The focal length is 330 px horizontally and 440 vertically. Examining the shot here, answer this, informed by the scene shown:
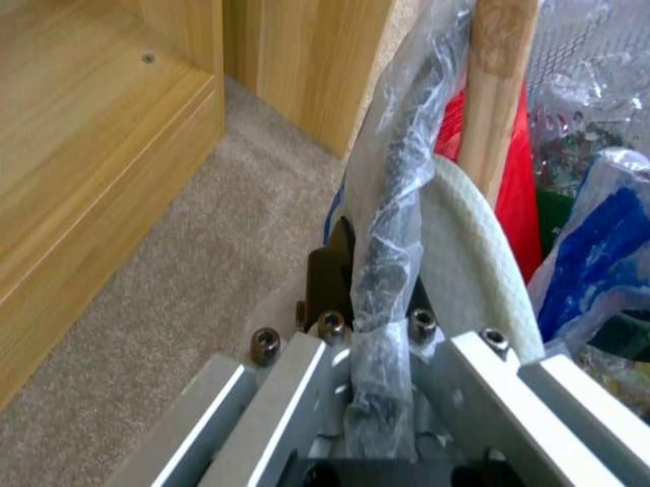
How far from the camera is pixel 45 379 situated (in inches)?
12.40

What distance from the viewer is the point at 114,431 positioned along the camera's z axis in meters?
0.312

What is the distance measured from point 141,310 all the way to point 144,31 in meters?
0.257

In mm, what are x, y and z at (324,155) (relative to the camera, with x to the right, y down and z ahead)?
(3, -108, 515)

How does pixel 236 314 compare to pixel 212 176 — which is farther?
pixel 212 176

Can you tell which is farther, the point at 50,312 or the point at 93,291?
the point at 93,291

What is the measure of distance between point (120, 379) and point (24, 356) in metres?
0.080

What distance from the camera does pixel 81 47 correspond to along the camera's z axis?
1.204 feet

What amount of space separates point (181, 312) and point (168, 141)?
0.145 meters

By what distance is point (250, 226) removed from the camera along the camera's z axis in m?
0.435

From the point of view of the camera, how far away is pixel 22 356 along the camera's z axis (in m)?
0.293

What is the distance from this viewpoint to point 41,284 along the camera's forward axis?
281 millimetres

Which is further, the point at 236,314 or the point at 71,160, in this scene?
the point at 236,314

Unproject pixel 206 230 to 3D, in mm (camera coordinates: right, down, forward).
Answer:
(-147, -15, 417)

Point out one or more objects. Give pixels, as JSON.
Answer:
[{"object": "wooden stick", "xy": [497, 101]}, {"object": "blue-white wrapper", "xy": [596, 257]}]

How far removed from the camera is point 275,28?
0.440 m

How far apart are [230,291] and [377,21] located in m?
0.290

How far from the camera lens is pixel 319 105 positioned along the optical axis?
48.0 centimetres
